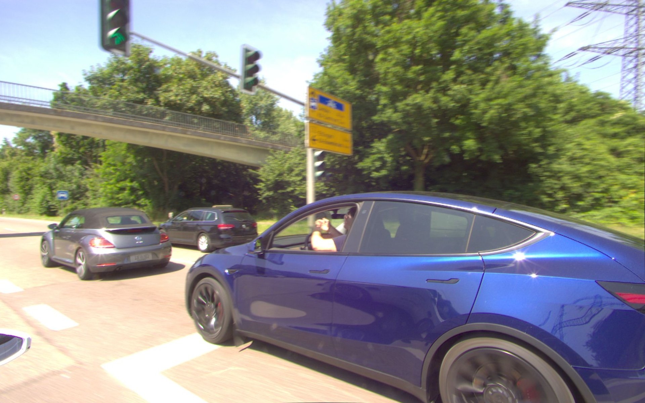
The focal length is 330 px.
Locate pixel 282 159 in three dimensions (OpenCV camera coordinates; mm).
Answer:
(-2826, -3224, 22993)

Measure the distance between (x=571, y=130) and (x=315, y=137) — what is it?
14.8m

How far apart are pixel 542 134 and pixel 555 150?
7.86 feet

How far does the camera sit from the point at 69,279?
22.7ft

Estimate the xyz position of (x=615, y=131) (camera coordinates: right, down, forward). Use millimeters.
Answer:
(14923, -3753, 16830)

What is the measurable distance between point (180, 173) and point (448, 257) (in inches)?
1059

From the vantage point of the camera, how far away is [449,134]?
15986 millimetres

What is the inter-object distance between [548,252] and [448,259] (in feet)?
5.28

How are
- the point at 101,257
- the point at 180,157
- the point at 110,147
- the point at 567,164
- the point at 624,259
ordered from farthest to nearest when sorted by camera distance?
1. the point at 110,147
2. the point at 180,157
3. the point at 567,164
4. the point at 101,257
5. the point at 624,259

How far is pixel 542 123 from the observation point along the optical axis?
15.1 metres

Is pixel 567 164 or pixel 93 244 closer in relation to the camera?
pixel 93 244

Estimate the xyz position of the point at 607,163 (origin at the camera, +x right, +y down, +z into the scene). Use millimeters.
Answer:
(13605, -2025, 15757)

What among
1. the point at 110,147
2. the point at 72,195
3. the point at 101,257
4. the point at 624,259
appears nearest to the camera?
the point at 624,259

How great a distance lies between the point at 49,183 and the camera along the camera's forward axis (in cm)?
3749

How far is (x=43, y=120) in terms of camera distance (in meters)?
17.3

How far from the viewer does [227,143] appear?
2301 cm

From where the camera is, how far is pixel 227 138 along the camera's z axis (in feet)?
72.2

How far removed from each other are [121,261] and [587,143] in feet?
66.0

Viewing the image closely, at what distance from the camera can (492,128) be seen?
14.2 meters

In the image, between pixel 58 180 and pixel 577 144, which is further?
pixel 58 180

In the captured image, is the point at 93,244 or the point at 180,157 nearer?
the point at 93,244

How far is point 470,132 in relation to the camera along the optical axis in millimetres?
15408

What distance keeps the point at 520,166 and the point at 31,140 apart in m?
85.9
